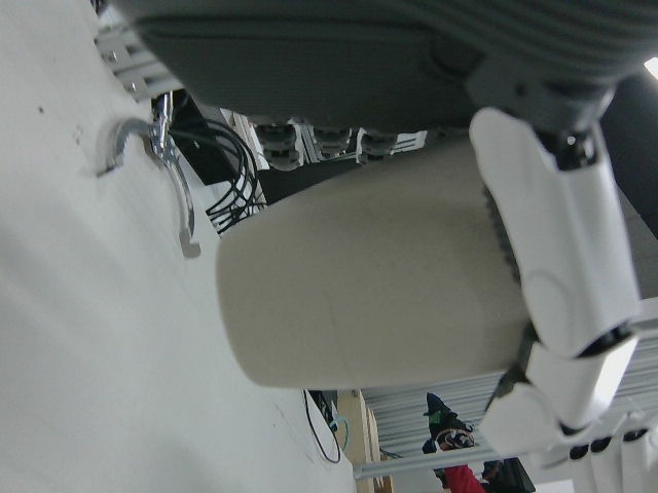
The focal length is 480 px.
- Need depth of the spot at pixel [455, 141] from the camera. [centimeters]
- 11.8 cm
- Estimate, in the real 3D scene, the distance from the spot at pixel [406, 190] to the spot at pixel [80, 302]. [centimeters]
- 31.7 cm
- Please compute the straight-line distance between the spot at pixel [282, 412] and the spot at pixel [457, 193]. [centimeters]
- 74.0 cm
- Which is closest to the camera between the spot at pixel [80, 302] and the spot at pixel [526, 233]?
- the spot at pixel [526, 233]
- Is the spot at pixel [172, 139] more in the foreground than the spot at pixel [457, 193]? Yes or no?
- no
